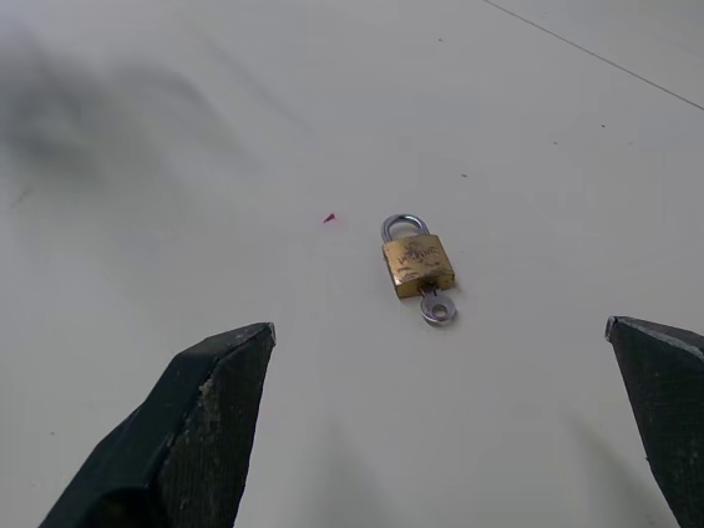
### Quick check: is the key at (437, 308) too wide for fingers that open to 1 inch?
no

### Where the key at (437, 308) currently is, that's where the padlock at (418, 263) should go; what's the move in the camera's left/right, up/down and forward/back directions?
right: 0.3 inches, down: 0.7 inches, back: 0.1 inches

